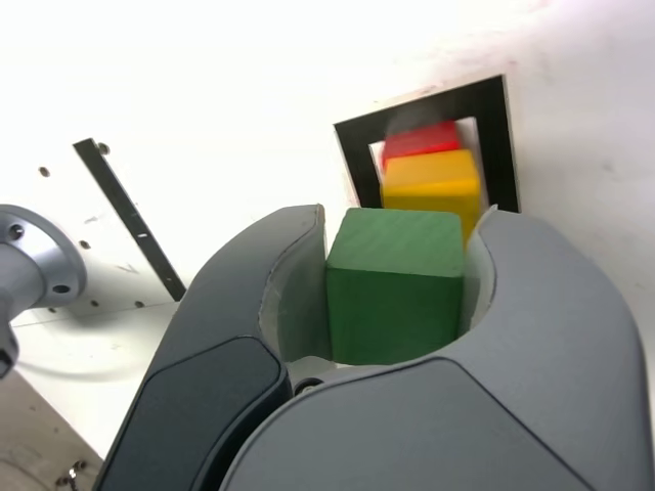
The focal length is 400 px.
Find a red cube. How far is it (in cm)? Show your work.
Pixel: (421, 139)
Opposite edges: (381, 152), (458, 133)
Apparent span = √((458 - 381)² + (152 - 133)²) = 79 px
Actual span ≈ 4.1 cm
Distance from the camera = focal length × actual span / apparent span = 400 × 4.1 / 79 = 20.8 cm
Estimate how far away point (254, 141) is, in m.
0.259
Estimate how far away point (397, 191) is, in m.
0.180
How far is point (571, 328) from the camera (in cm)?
6.4
